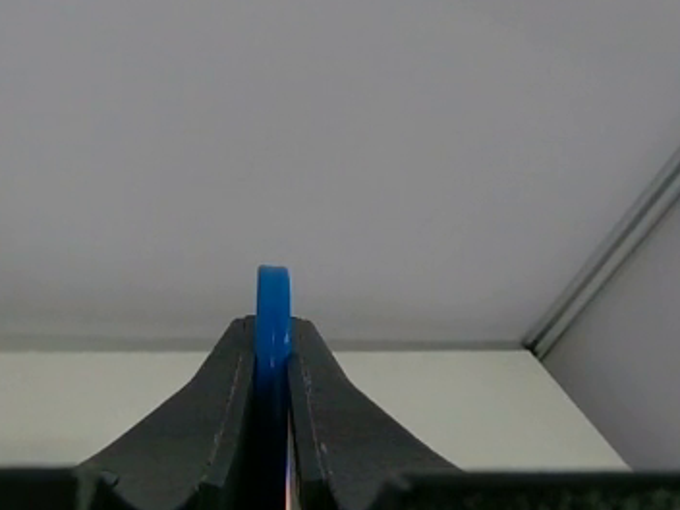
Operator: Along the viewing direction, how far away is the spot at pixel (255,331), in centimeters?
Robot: 12.6 centimeters
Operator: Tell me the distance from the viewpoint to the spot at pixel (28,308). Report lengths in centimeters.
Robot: 59.6 centimeters
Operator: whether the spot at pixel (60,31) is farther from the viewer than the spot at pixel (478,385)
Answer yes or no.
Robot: no
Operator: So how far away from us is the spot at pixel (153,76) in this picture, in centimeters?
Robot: 51.8 centimeters
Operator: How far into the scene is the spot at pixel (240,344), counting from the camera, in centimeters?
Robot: 12.5 centimeters
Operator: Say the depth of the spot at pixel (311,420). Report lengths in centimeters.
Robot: 9.3 centimeters
